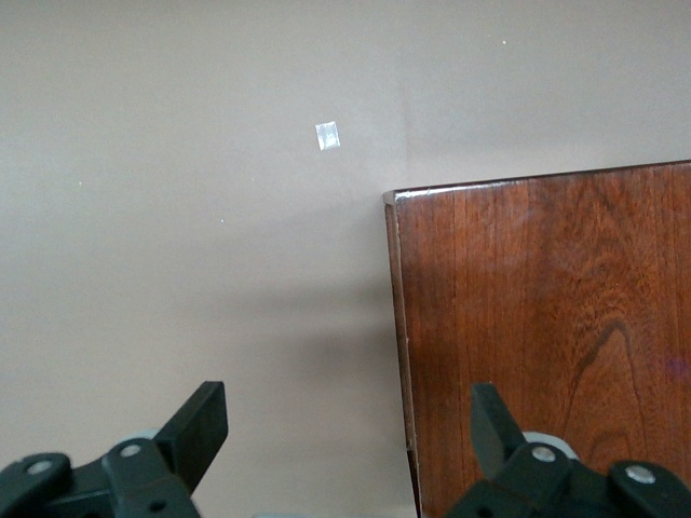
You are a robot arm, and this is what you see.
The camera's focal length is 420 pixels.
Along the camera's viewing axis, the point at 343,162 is 499 mm out.
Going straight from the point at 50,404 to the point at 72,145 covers 344 mm.
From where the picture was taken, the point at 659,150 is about 487 mm away.
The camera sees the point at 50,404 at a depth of 558 mm.
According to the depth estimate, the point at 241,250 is 518 mm from the camera.
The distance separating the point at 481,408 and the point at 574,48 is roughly 497 mm.
